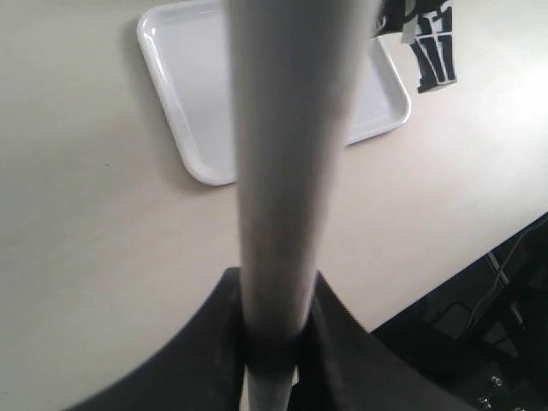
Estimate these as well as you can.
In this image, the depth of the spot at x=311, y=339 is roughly 3.5 in.
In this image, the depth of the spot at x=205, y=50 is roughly 17.2 in.
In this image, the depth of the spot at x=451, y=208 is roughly 18.0 in.
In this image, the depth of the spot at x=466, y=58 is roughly 20.3 in.
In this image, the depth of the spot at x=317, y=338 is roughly 3.2 in.
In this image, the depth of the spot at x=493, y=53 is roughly 20.8 in.
